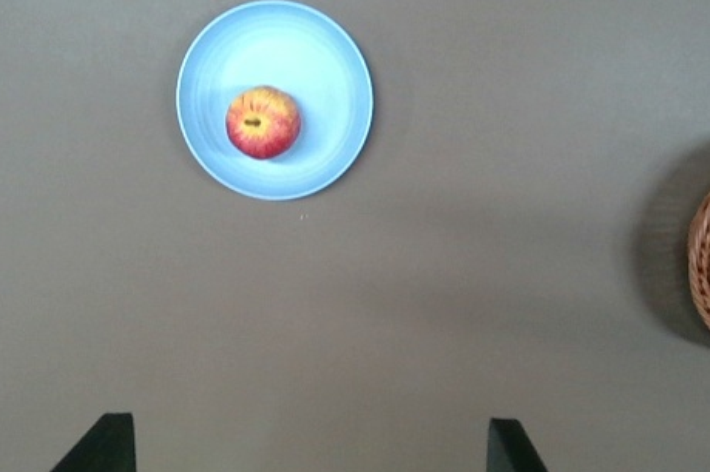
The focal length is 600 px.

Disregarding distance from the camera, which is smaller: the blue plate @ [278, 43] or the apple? The apple.
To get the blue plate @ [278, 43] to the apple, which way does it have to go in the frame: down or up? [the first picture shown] Down.
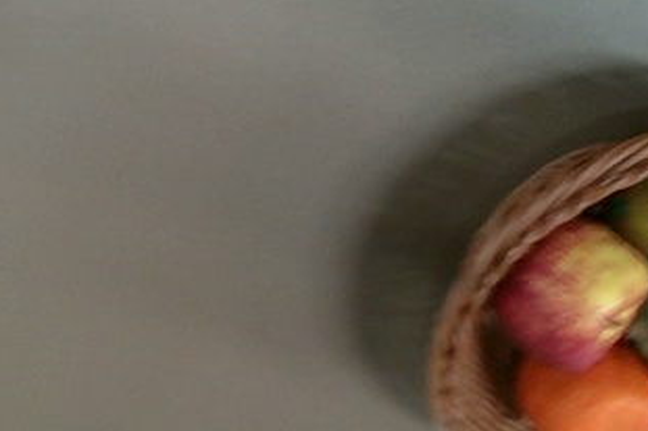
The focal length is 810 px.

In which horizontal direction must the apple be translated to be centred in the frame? Left.
